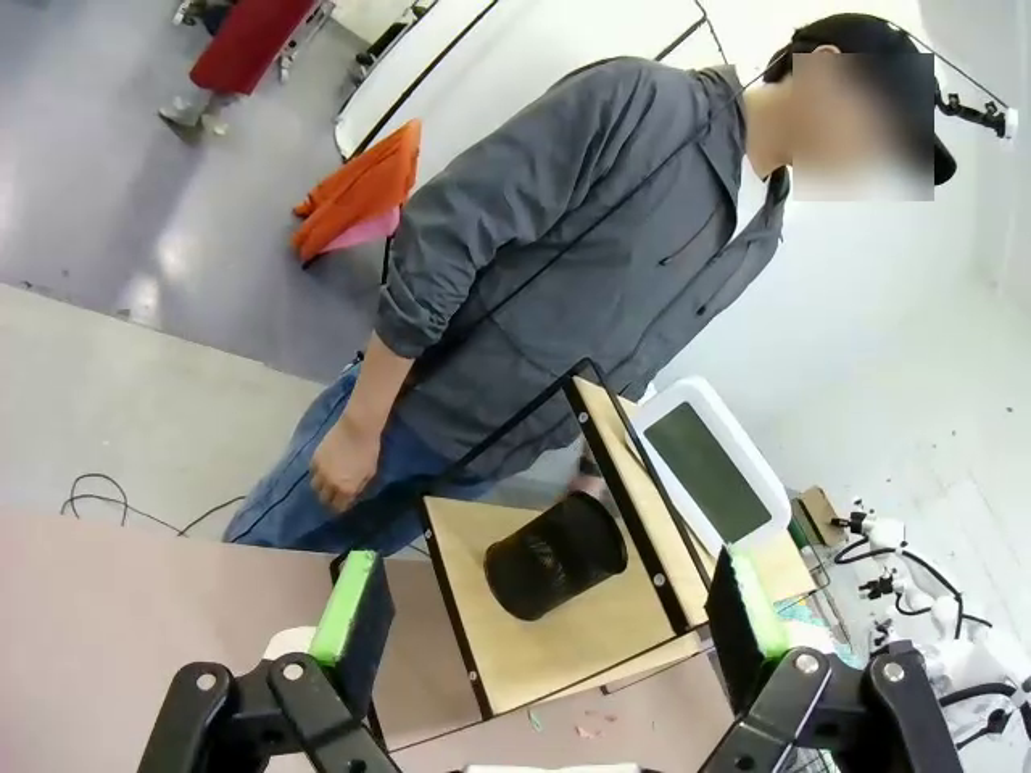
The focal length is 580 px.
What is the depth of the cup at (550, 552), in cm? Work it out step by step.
Actual span ≈ 7.6 cm
Endpoints: (533, 521), (575, 597)
Span in pixels = √((575 - 533)² + (597 - 521)²) = 87 px
Depth = focal length × actual span / span in pixels = 580 × 7.6 / 87 = 50.7 cm
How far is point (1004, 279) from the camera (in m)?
2.35
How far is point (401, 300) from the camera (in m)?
0.61
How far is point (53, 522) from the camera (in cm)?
37.1
